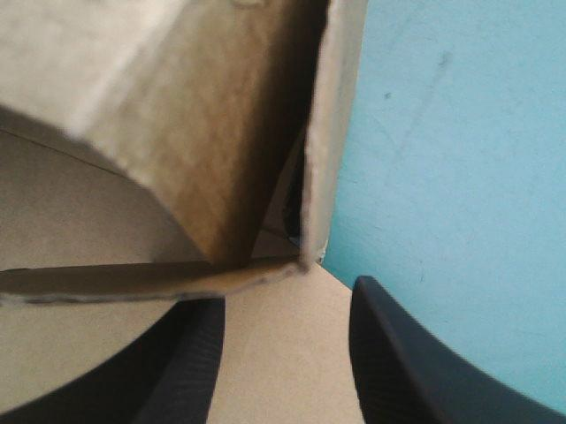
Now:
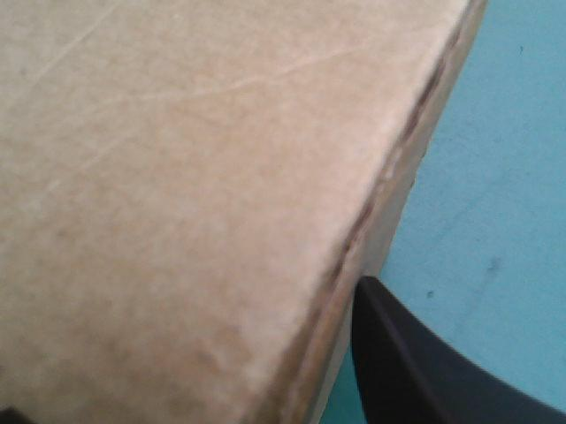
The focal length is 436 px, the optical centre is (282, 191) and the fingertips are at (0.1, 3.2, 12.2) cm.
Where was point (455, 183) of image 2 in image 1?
out of view
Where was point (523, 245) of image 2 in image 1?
[470, 37]
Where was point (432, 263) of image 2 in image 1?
[387, 68]
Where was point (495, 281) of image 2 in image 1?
[446, 74]
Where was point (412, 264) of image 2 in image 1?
[370, 72]
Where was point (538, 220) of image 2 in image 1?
[483, 11]
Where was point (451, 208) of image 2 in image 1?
[402, 12]
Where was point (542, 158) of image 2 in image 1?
out of view
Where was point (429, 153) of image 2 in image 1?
out of view
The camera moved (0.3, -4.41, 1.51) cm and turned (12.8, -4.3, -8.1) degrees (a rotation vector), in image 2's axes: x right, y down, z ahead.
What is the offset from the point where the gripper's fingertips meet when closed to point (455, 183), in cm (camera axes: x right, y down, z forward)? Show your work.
Match in image 1: out of view, so can't triangulate
Estimated depth ≈ 25.9 cm
Right of the camera = (x - centre x) · depth / focal length = (455 - 282) · 25.9 / 436 = 10.3 cm
Down from the camera = (y - centre y) · depth / focal length = (183 - 191) · 25.9 / 436 = -0.5 cm
From the fingertips = (right, down, depth) - fingertips = (10.3, -0.5, 25.9) - (0.1, 3.2, 12.2) = (10.2, -3.7, 13.7) cm
Between the fingers? no
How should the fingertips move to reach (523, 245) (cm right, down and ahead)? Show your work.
Match in image 1: (470, 37)
Lens distortion: small
Corrected for the turn = (470, 37) rotated by (-12.8, 4.3, 8.1) degrees = (514, 166)
Parallax in y = 166 - 245 = -79 px
Pixels from centre = 166 - 191 = -25 px
Depth = (focal length · move down - pixels from centre · move ahead) / parallax = (436 · (-4.41) - (-25) · 1.51) / (-79) = (-1922.76 - (-37.75)) / (-79) = -1885.01 / (-79) = 23.9 cm
Right of the camera ≈ 13.1 cm
Down from the camera ≈ 2.9 cm
From the fingertips = (right, down, depth) - fingertips = (13.1, 2.9, 23.9) - (0.1, 3.2, 12.2) = (13.0, -0.3, 11.7) cm
Between the fingers? no
